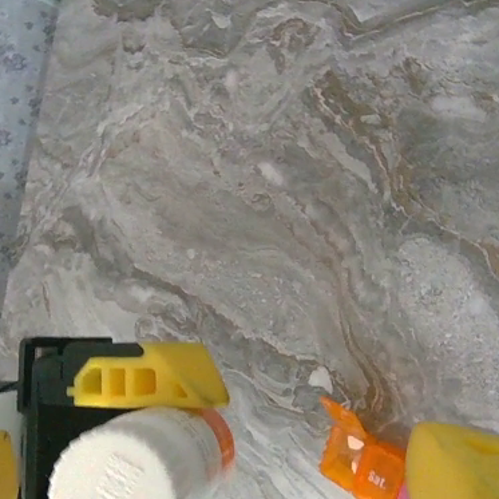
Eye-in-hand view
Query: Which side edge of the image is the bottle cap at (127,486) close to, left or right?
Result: left
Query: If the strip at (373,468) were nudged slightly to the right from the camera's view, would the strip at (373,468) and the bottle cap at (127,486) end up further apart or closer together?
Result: further apart
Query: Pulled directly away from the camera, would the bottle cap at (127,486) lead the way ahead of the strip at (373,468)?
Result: no
